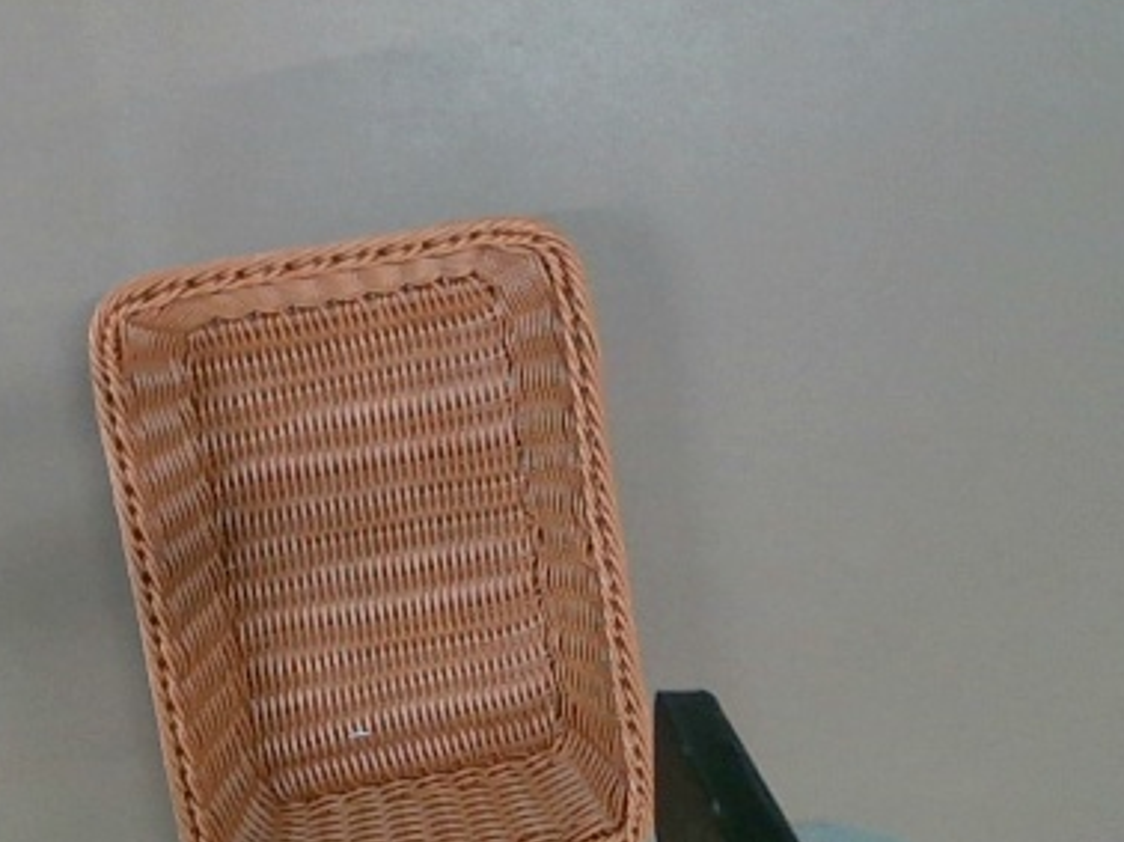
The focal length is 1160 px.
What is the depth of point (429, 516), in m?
0.624
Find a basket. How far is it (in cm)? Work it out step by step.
Position in the image: (358, 426)
Opposite edges: (137, 611), (615, 531)
Size in the image = √((615 - 137)² + (611 - 531)²) = 485 px
Actual size ≈ 24.1 cm
Distance = focal length × actual size / size in the image = 1160 × 24.1 / 485 = 57.6 cm
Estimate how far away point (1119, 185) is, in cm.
60.9
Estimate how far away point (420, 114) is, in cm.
60.6
